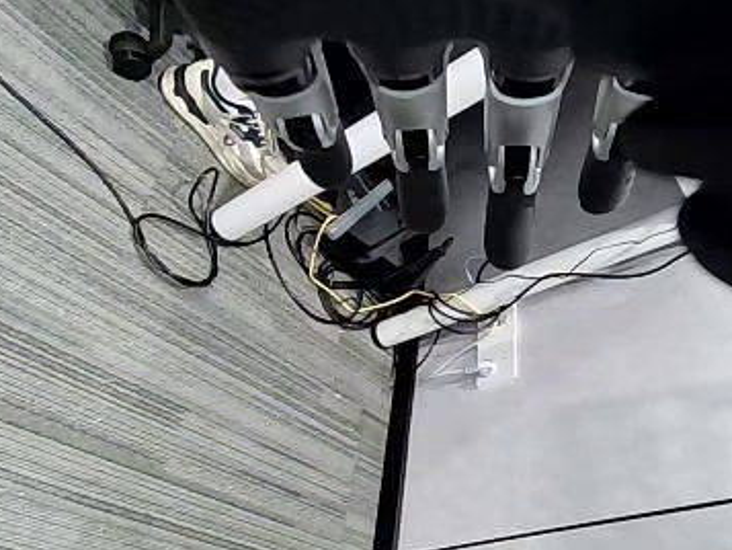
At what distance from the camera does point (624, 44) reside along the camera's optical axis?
5.9cm

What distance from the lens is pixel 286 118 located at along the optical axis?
0.143 meters

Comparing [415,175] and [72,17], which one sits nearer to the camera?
[415,175]

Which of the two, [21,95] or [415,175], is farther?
[21,95]

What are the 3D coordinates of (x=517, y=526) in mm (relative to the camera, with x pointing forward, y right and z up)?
(869, 212, -358)

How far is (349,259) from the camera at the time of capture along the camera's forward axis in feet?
3.842

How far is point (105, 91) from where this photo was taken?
0.985m

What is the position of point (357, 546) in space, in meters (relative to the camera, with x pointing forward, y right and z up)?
(1.049, -0.014, -0.447)

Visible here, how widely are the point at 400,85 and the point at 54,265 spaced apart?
2.612 feet

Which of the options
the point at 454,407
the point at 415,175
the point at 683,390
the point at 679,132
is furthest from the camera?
the point at 454,407

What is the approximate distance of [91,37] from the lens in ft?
3.277

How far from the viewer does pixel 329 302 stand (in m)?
1.156

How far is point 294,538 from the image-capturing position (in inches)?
37.70

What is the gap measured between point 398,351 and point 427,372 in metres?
0.105

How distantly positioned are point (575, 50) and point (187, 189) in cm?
100.6

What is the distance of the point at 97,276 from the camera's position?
87.5 cm

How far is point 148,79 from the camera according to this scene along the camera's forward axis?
1046 mm

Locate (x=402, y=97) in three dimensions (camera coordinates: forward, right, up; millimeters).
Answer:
(136, 8, 37)

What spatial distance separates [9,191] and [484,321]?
695 millimetres

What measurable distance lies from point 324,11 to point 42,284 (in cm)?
82.5

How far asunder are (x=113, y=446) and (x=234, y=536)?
0.669 feet

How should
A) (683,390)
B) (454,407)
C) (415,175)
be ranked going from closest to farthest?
(415,175)
(683,390)
(454,407)
